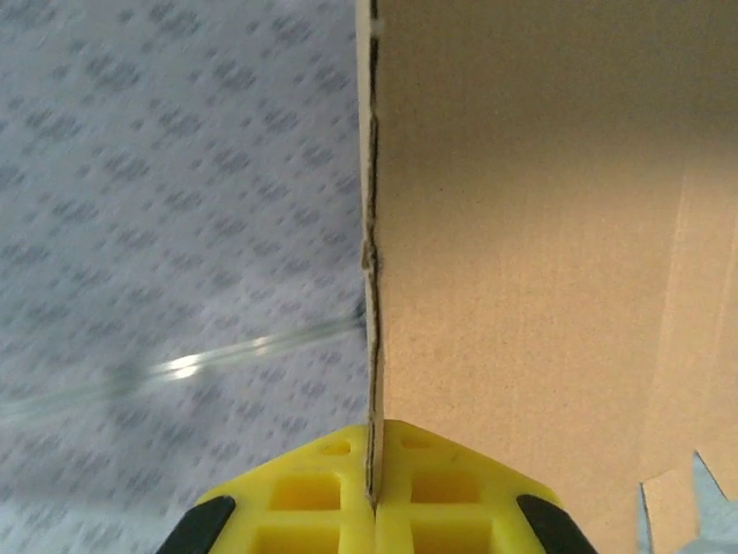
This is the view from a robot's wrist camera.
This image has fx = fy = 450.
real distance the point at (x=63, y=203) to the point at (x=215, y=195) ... 18.3 centimetres
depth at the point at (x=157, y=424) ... 78.1 centimetres
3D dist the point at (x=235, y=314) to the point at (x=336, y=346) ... 24.7 centimetres
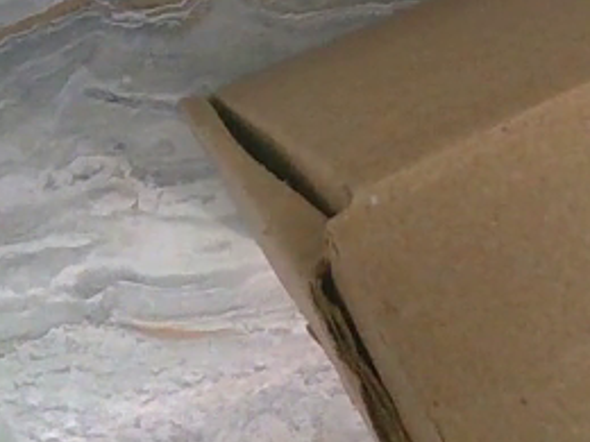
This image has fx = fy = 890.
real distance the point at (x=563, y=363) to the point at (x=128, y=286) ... 15.4 centimetres
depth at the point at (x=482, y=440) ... 7.6 centimetres
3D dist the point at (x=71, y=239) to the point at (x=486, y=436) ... 15.4 centimetres
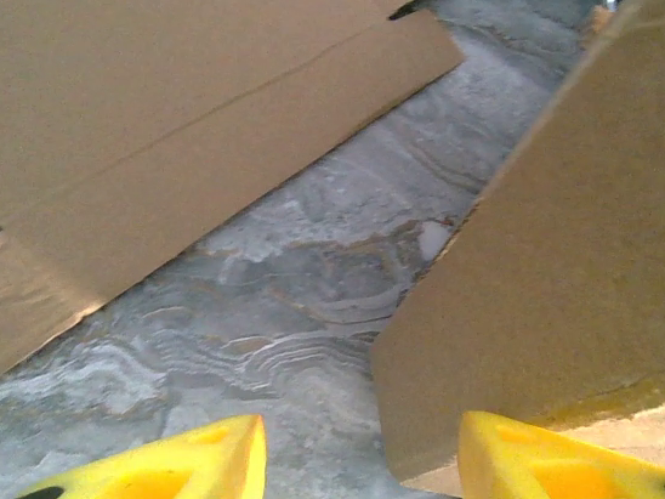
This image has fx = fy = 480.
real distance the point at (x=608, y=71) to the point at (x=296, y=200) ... 14.2 centimetres
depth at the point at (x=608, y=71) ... 6.5 centimetres
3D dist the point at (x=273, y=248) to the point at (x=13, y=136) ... 9.5 centimetres
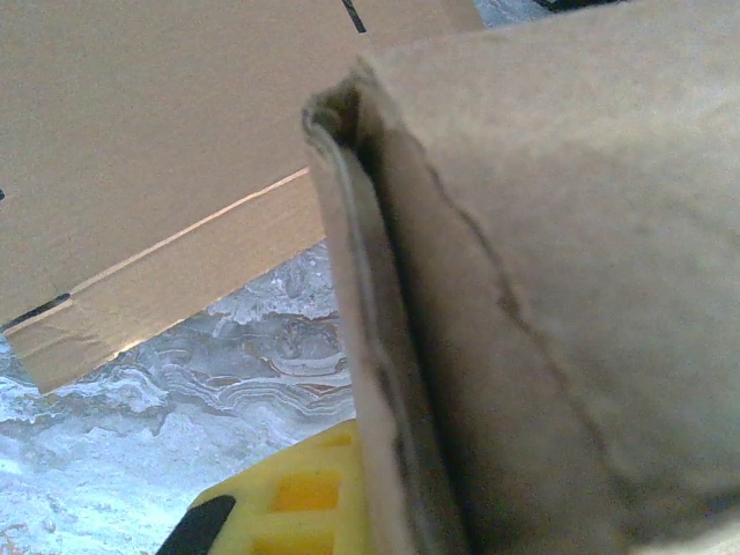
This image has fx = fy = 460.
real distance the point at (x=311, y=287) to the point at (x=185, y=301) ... 6.6 centimetres
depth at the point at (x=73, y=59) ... 21.0 centimetres
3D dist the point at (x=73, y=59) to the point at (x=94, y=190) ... 6.1 centimetres
